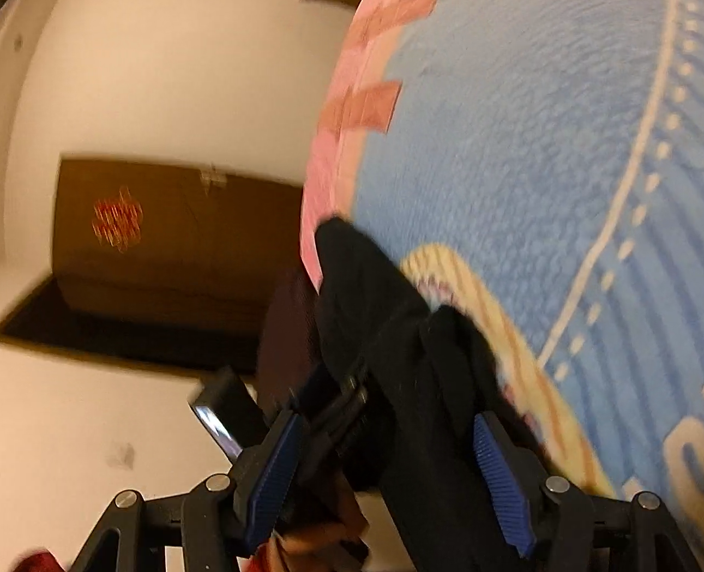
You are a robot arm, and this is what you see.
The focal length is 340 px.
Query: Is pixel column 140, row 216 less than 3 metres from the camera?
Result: yes
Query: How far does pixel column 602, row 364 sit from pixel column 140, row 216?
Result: around 2.11 metres
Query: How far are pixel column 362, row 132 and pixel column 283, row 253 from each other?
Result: around 1.70 metres
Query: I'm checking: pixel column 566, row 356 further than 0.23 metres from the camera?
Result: no
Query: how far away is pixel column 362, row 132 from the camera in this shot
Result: around 0.35 metres
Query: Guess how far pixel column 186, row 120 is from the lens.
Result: around 1.64 metres
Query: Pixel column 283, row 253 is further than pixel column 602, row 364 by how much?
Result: around 1.90 metres
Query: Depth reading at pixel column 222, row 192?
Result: around 1.77 metres
